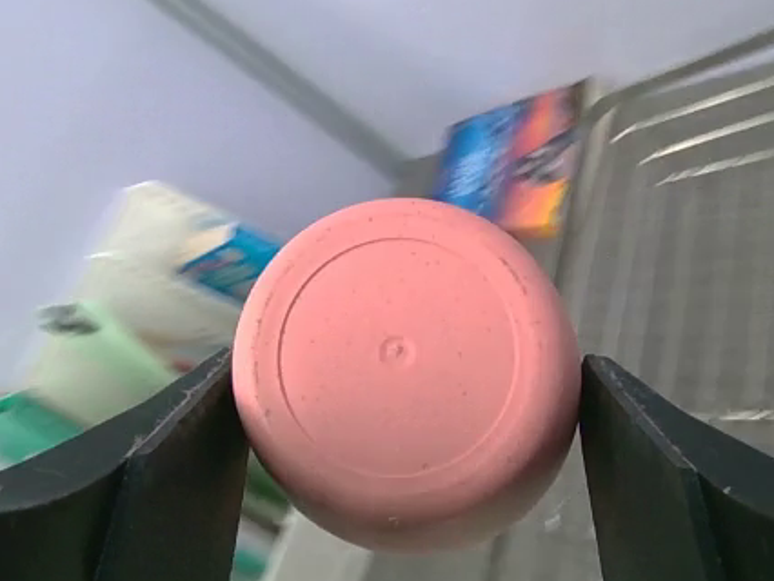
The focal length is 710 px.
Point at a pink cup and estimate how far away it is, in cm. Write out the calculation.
Location: (406, 347)
Opposite edges: (406, 200), (406, 549)
Span in the image = 549 - 200 = 349 px
Physical span ≈ 5.8 cm
Depth = focal length × physical span / span in the image = 710 × 5.8 / 349 = 11.8 cm
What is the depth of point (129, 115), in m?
0.74
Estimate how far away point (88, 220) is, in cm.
71.4
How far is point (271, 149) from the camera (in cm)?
84.4
